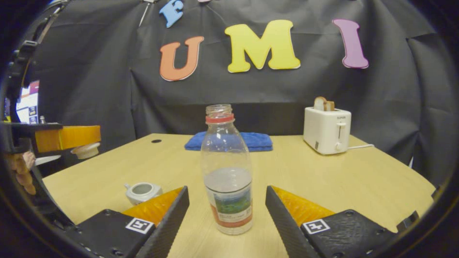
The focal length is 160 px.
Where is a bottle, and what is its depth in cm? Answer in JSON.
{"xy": [225, 156], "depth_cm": 16.1}
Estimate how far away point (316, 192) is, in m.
0.272
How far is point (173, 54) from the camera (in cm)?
88.9
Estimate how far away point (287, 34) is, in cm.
62.2
